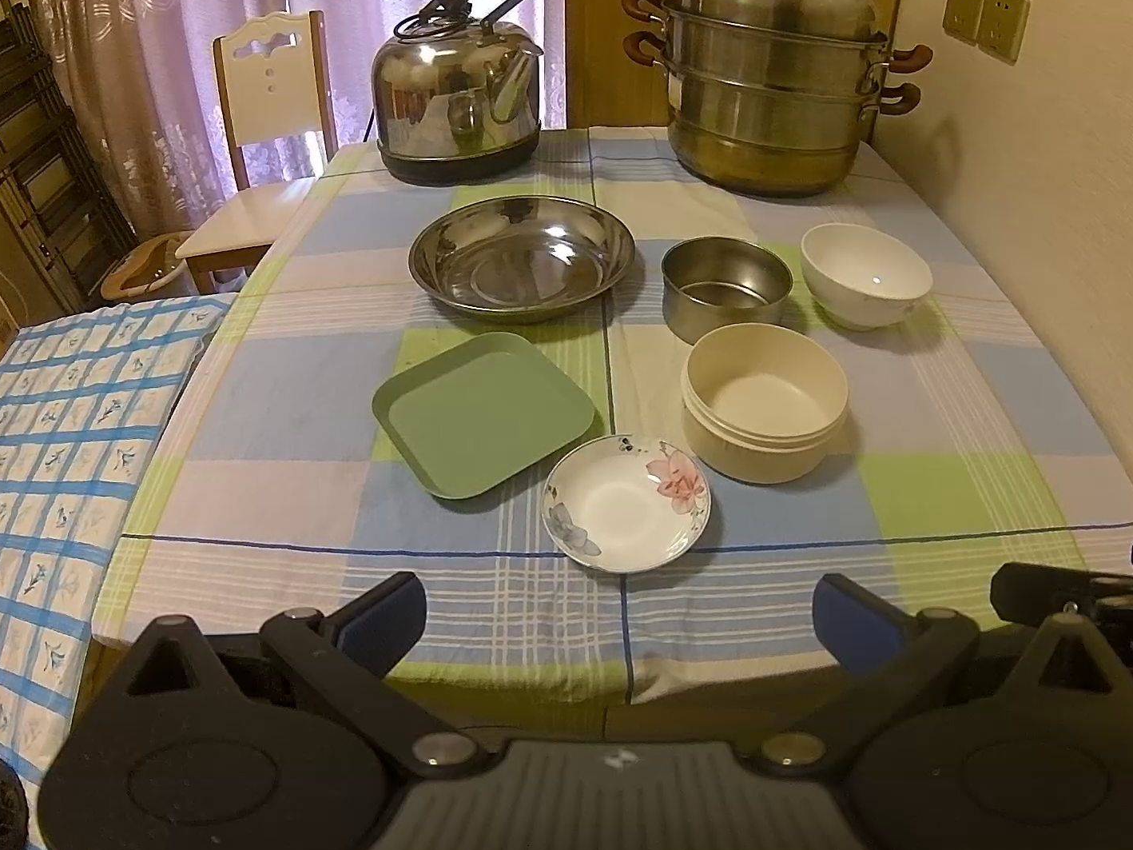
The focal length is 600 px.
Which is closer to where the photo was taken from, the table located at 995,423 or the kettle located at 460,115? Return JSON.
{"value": "table"}
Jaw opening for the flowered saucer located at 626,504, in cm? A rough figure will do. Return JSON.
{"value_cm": 10}
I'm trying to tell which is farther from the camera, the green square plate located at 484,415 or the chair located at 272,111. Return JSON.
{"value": "chair"}
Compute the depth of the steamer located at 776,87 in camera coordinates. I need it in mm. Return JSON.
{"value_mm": 559}
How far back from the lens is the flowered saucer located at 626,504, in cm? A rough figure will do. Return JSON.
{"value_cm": 38}
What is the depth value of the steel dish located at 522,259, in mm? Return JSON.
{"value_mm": 560}
